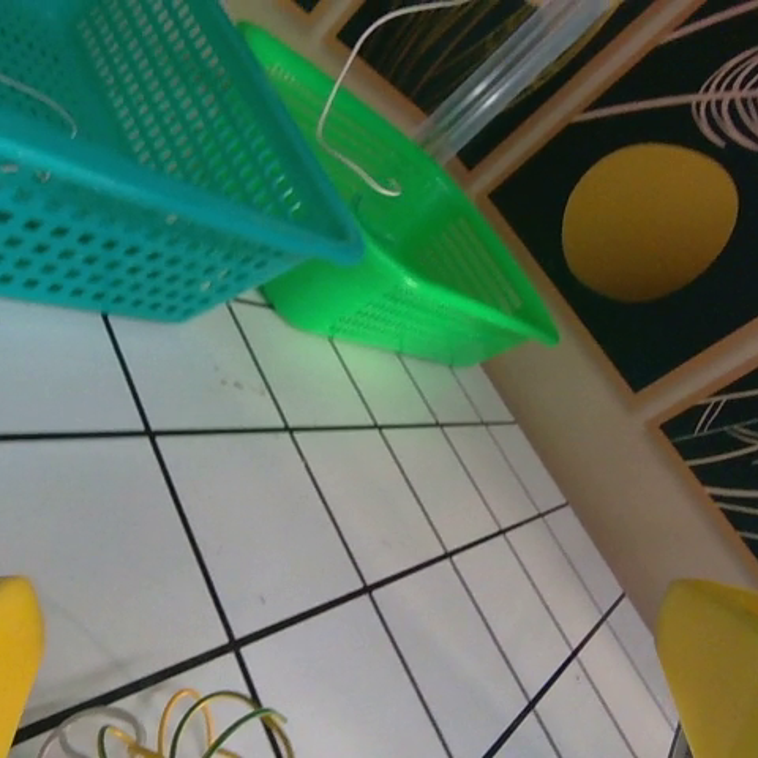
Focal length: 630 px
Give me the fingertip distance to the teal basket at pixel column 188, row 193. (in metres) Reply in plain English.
It measures 0.167 m.
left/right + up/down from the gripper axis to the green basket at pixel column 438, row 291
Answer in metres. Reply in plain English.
Go 0.061 m to the right and 0.054 m down.
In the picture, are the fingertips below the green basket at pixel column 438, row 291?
Yes.
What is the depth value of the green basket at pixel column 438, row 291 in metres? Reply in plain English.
Estimated at 0.401 m.
